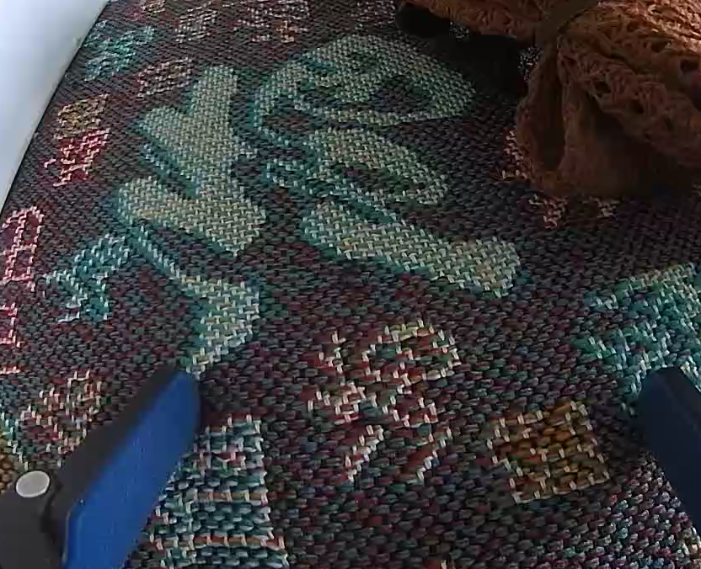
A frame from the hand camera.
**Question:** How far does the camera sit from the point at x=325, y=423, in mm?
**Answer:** Roughly 110 mm

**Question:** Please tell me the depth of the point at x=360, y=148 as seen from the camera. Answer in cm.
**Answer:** Roughly 15.1 cm

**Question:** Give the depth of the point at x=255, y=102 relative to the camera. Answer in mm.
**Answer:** Roughly 166 mm

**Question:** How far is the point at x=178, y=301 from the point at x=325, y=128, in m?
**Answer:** Roughly 0.070 m

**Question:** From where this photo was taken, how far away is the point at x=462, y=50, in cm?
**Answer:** Roughly 17.3 cm

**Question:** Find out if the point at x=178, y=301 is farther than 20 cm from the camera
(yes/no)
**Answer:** No

